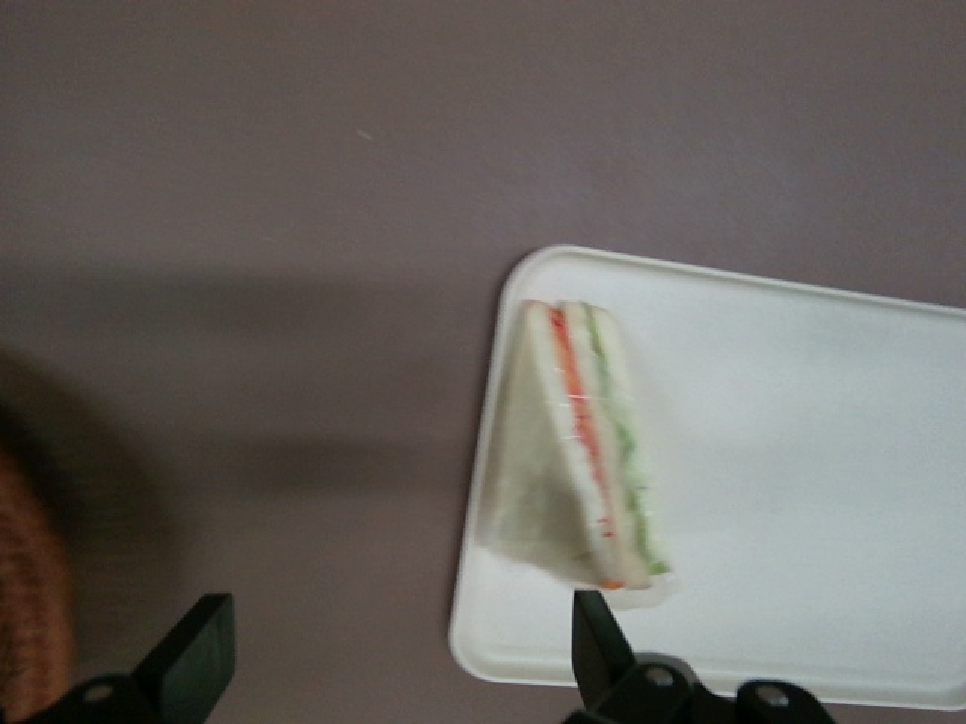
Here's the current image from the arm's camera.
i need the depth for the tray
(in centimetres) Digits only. 36.4
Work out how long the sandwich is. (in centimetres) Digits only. 15.2
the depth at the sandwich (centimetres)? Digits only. 28.3
